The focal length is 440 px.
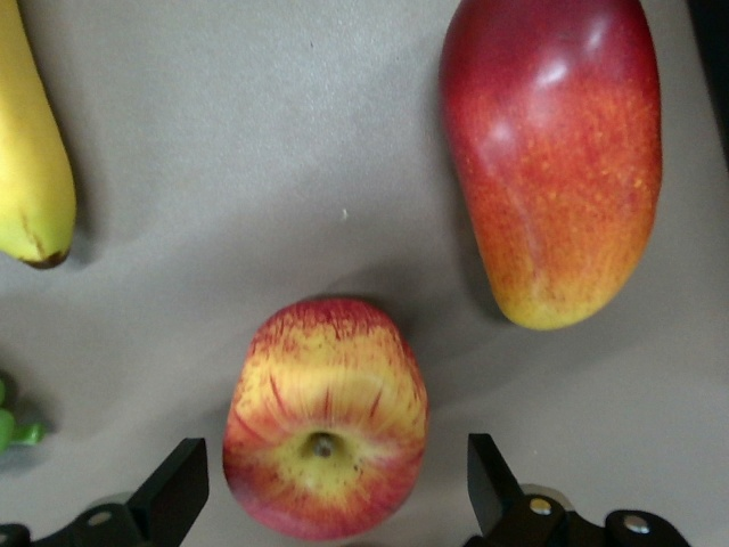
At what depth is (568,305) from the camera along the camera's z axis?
0.466 ft

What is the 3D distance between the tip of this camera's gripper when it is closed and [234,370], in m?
0.055

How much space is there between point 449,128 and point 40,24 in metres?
0.143

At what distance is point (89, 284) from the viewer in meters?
0.170

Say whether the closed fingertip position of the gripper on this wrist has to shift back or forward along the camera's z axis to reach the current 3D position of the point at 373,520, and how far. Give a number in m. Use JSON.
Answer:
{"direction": "back", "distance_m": 0.030}

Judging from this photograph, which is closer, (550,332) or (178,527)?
(178,527)

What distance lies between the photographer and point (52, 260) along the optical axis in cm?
14.8

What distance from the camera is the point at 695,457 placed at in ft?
0.702

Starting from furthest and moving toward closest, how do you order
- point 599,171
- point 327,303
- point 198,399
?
point 198,399
point 327,303
point 599,171

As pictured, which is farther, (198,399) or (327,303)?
(198,399)

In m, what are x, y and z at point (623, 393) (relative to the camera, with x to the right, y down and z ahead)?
(0.118, 0.053, 0.202)

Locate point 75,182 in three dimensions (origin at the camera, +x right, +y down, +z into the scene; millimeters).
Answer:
(-108, -35, 162)

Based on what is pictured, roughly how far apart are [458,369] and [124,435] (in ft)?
0.477

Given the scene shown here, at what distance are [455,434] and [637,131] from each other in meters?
0.141

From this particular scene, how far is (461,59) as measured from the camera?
0.129 metres

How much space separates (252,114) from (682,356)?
0.214m

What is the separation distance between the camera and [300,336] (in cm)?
13.9

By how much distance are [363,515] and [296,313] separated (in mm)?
67

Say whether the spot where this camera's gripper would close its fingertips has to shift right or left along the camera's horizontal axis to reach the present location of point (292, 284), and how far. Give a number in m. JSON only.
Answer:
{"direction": "left", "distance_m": 0.020}

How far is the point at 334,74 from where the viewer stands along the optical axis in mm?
161

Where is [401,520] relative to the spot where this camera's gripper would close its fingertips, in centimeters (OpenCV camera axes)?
(2.6, 5.2, 4.4)

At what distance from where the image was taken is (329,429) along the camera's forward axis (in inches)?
4.96

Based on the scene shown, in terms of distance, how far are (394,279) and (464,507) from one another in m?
0.118

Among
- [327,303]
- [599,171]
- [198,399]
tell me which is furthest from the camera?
[198,399]

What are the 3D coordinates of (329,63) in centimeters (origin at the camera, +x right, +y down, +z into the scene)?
(-1.4, -7.8, 16.0)

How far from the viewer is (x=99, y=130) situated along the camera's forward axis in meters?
0.158
